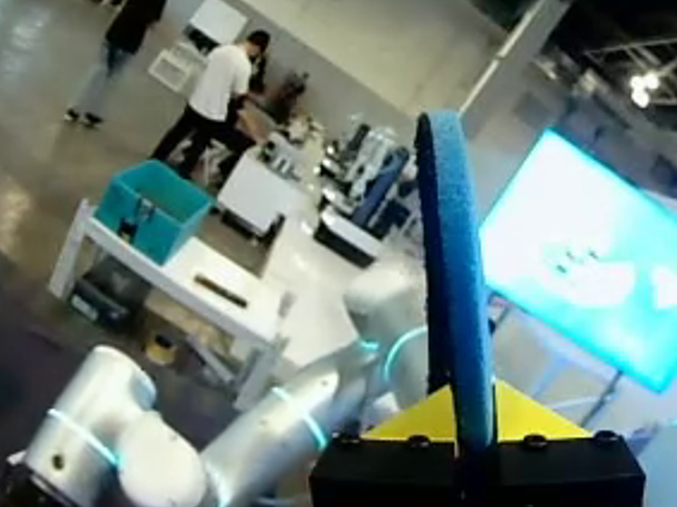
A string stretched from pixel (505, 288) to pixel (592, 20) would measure 580.1 cm.
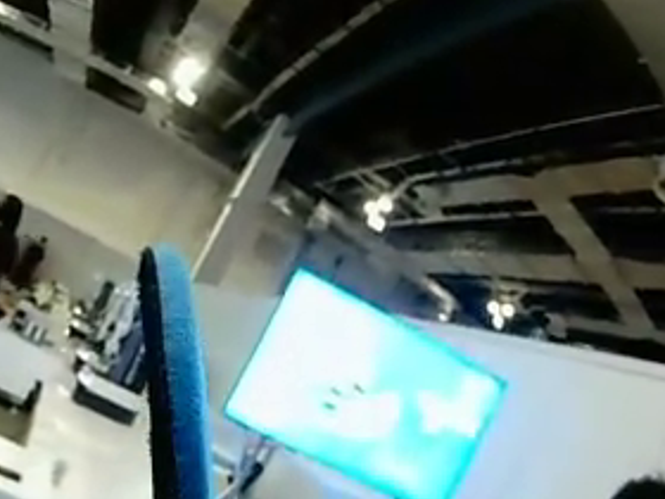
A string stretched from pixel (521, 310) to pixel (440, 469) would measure 604.9 cm.
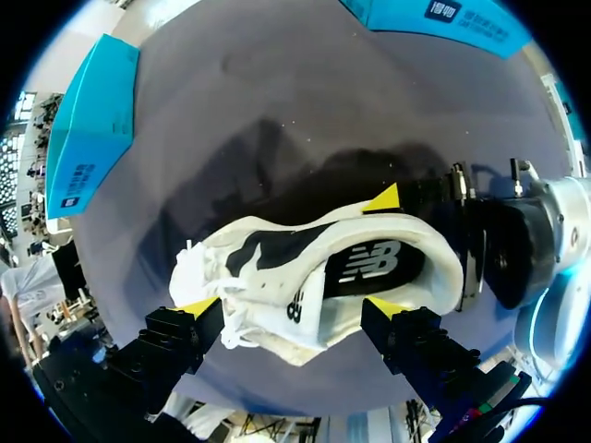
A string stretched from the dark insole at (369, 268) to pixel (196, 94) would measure 30.0 cm.
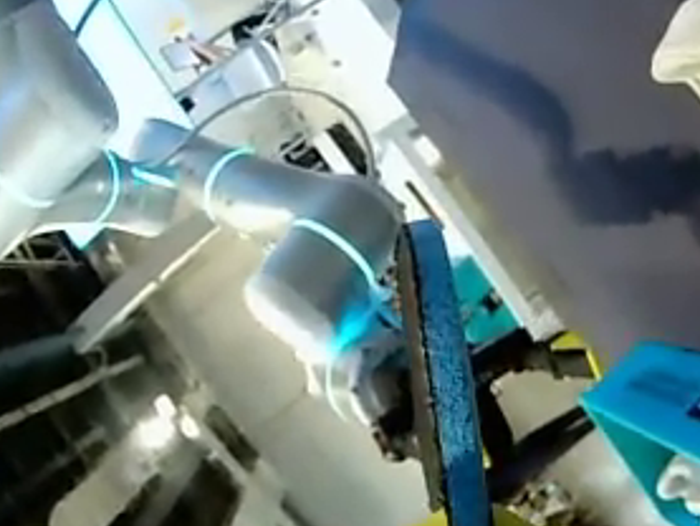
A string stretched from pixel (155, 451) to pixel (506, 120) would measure 684.8 cm.
